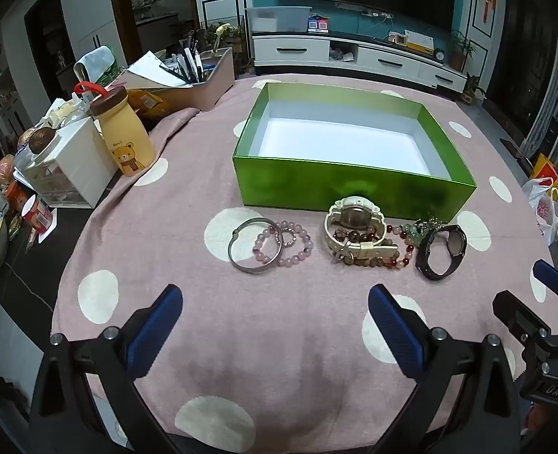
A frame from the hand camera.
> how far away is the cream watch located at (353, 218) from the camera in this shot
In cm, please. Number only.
22.9
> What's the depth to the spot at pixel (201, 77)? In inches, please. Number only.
14.7
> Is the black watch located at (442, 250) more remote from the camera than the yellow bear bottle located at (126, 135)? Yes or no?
no
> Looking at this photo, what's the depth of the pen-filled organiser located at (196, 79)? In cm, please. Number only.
37.5
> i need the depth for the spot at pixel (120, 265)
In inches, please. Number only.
8.7
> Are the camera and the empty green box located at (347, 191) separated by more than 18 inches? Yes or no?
no
